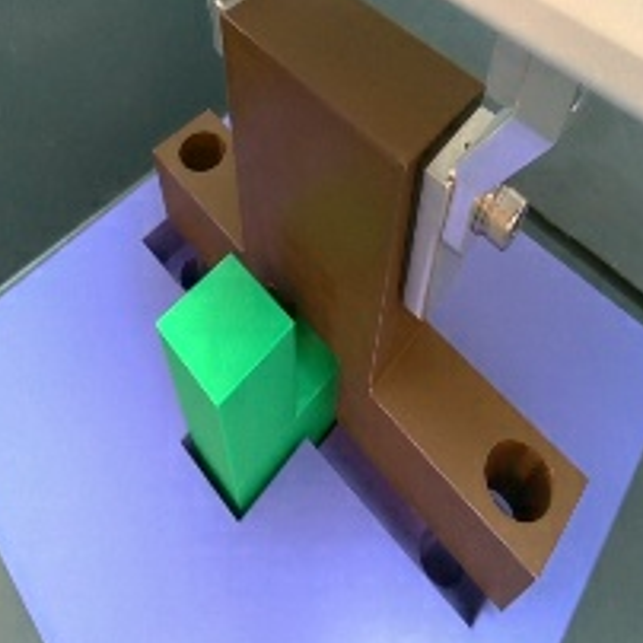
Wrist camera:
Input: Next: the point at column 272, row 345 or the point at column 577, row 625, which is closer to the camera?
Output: The point at column 272, row 345, it seems.
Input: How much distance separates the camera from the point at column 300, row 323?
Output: That's 17.7 centimeters.
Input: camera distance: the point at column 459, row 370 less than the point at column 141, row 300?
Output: Yes.
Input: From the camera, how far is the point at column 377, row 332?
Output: It's 13.9 centimeters away.
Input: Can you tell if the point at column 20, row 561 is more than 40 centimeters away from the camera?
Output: No.
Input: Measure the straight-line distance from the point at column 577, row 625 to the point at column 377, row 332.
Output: 15.6 centimeters or so.
